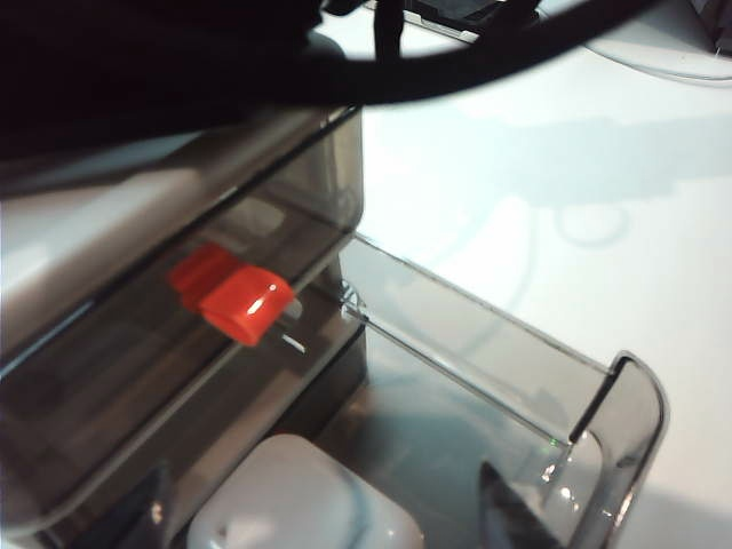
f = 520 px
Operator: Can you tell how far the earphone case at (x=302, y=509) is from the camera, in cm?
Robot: Roughly 13.7cm from the viewpoint.
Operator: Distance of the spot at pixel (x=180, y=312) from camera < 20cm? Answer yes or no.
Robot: Yes.
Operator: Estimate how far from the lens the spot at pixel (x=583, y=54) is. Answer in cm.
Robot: It's about 44.4cm away.
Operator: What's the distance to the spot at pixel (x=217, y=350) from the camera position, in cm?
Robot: It's about 13.3cm away.
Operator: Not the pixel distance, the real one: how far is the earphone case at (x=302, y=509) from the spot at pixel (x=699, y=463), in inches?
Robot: Somewhere around 6.8in.
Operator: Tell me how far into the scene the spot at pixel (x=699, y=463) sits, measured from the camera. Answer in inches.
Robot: That's 8.5in.
